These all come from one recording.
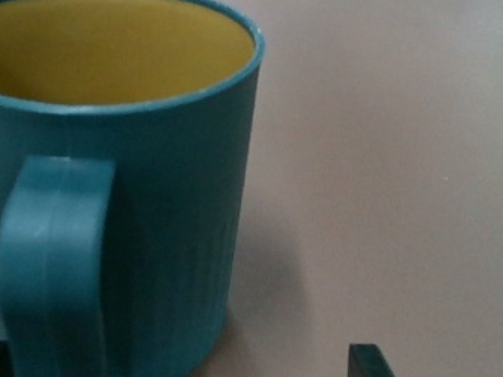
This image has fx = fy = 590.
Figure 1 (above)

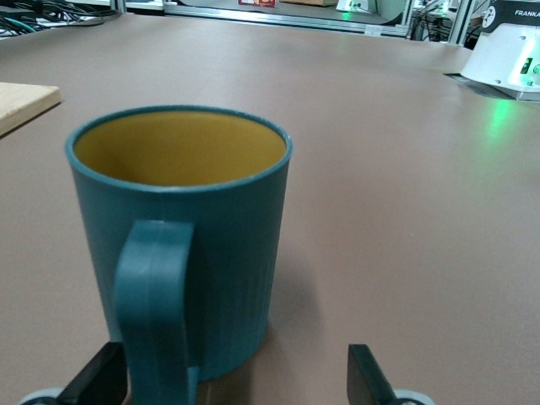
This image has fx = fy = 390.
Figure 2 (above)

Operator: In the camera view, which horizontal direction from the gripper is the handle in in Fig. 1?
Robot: left
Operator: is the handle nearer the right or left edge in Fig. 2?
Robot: left
